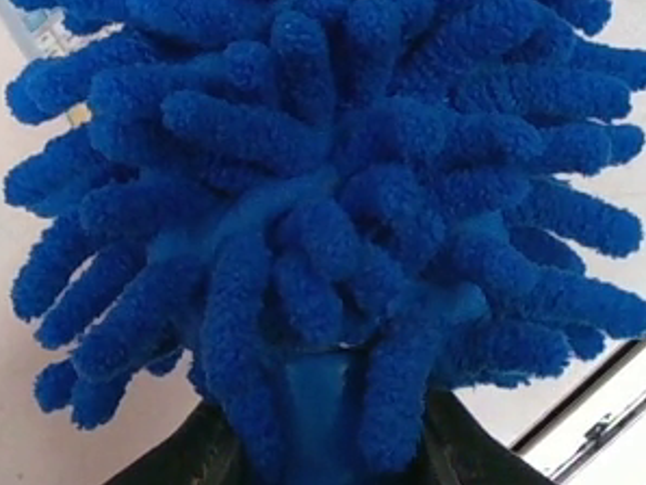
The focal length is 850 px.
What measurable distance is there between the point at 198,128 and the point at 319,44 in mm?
20

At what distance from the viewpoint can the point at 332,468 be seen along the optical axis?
4.49 inches

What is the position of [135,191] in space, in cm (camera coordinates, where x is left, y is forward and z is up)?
(2.7, 12.3, 0.7)

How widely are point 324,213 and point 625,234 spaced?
45 mm

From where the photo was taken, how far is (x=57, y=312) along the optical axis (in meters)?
0.131

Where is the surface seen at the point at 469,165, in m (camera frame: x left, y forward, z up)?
(-0.021, 0.119, 0.011)

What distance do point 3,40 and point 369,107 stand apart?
0.348m

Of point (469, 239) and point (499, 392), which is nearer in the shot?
point (469, 239)

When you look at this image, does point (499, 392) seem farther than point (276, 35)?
Yes

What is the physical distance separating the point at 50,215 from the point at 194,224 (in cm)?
2.9

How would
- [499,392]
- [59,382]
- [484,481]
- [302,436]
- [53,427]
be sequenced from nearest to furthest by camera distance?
[484,481]
[302,436]
[59,382]
[499,392]
[53,427]

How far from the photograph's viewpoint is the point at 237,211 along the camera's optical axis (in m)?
0.121

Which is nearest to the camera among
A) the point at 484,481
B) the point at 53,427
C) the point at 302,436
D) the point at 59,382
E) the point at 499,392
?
the point at 484,481

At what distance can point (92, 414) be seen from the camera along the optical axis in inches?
5.10

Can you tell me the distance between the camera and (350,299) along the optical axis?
0.380 ft

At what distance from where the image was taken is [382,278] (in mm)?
113

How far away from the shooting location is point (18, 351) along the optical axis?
39.5 centimetres

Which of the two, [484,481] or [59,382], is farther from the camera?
[59,382]

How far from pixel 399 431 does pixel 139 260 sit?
0.154 ft

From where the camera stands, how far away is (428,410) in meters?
0.119

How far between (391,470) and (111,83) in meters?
0.067

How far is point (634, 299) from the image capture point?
0.387ft

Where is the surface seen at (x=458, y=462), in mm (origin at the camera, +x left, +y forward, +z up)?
(-16, 98, -26)
